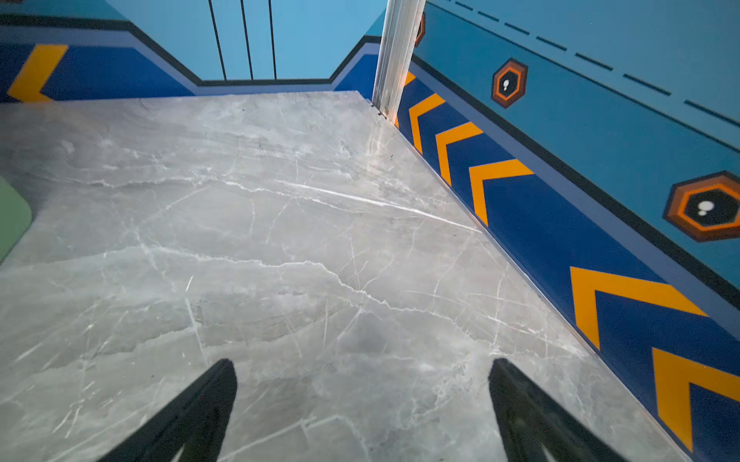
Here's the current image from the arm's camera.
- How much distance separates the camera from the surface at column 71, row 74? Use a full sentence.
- The distance between the lens and the surface at column 71, row 74 is 31.3 centimeters.
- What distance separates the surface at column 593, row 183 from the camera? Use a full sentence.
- Along the camera's viewing axis, the surface at column 593, row 183 is 24.2 centimeters out.
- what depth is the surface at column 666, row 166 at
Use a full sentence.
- Relative to the camera, the surface at column 666, row 166 sits at a depth of 19.9 centimeters.
